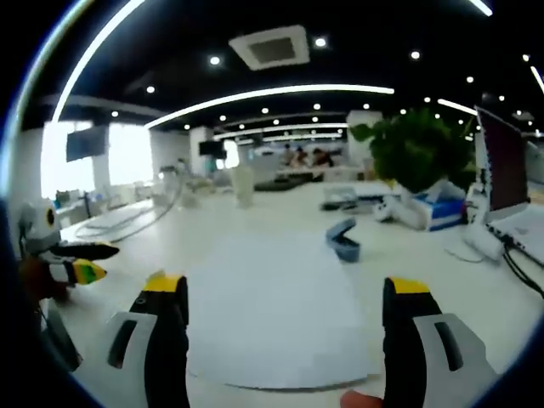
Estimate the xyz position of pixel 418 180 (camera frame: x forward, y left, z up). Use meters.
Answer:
(0.312, -0.292, 0.037)

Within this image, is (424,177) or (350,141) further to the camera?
(350,141)

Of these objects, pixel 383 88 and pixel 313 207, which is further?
pixel 383 88

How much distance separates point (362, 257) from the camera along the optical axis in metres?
0.238

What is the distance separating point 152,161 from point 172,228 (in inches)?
209.67

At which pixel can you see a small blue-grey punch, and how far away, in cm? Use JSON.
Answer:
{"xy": [342, 239], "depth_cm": 25.5}

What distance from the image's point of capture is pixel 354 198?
50.3 cm

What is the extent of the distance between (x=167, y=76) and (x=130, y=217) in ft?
11.724

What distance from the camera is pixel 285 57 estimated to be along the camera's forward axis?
217.5 centimetres

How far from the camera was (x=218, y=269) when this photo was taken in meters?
0.230

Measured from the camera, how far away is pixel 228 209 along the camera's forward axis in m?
0.586

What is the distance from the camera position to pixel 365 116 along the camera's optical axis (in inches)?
179.64

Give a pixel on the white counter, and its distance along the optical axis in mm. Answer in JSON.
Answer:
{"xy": [425, 255], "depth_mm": 203}

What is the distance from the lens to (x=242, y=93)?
374.7 centimetres

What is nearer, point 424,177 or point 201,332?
point 201,332

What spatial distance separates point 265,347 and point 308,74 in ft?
13.920

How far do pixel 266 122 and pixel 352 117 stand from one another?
8.822ft

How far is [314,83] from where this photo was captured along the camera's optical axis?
3.580 m

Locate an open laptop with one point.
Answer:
[506, 183]

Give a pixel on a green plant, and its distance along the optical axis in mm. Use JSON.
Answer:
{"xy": [416, 148], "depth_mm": 294}

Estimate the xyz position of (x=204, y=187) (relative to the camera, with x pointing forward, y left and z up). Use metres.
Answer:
(0.962, 0.453, 0.059)
